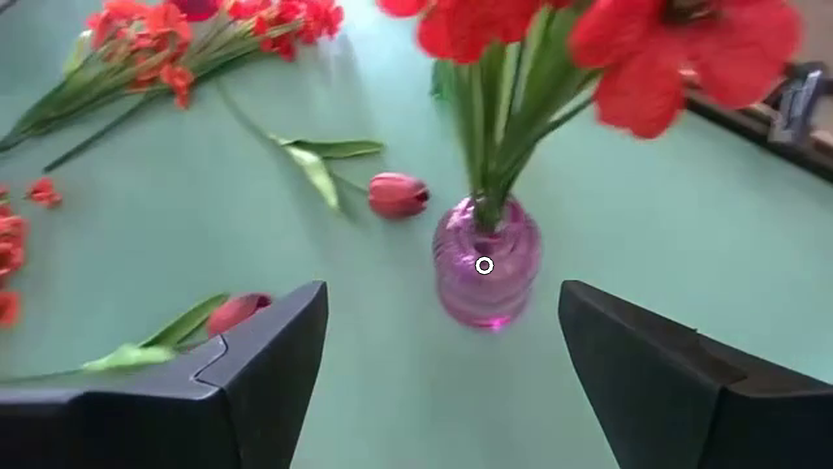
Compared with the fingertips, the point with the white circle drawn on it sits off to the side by 24 mm right.
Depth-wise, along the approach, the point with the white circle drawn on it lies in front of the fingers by 99 mm.
